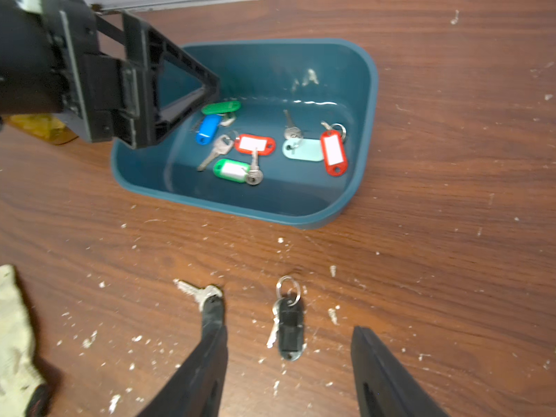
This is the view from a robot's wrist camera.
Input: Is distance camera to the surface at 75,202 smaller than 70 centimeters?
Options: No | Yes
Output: Yes
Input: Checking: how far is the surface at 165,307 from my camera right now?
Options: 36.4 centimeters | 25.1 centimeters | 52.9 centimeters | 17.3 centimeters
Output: 25.1 centimeters
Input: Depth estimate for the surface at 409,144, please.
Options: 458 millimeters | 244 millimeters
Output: 244 millimeters
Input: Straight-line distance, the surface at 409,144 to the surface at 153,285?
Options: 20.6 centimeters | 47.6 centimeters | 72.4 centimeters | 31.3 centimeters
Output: 31.3 centimeters
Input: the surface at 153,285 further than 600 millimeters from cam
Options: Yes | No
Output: No
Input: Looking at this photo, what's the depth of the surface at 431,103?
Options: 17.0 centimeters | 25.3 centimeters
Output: 25.3 centimeters
